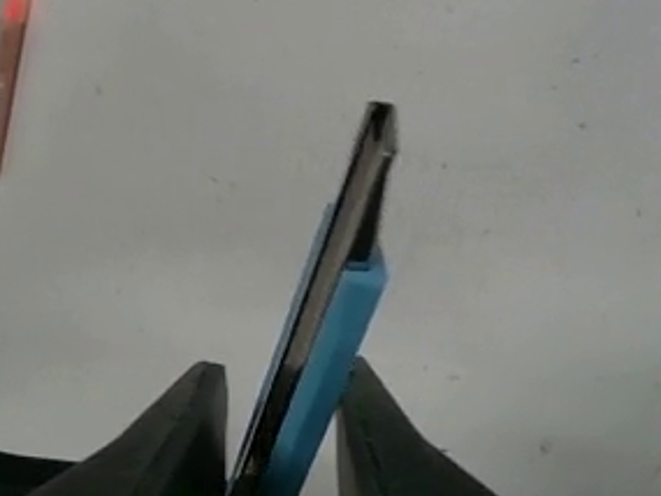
distance from the surface at 585,406 to the surface at 52,49 is roughly 0.280 meters
distance from the surface at 335,376 to the surface at 247,56 is roughly 0.227 meters
distance from the surface at 622,476 to the surface at 386,467 is roughly 0.168 meters
The picture puts the surface at 585,406 at a depth of 0.250 meters.
When the surface at 335,376 and the surface at 622,476 are compared by camera distance, the farther is the surface at 622,476.
Relative to the camera, the surface at 386,467 sits at a depth of 0.096 meters.
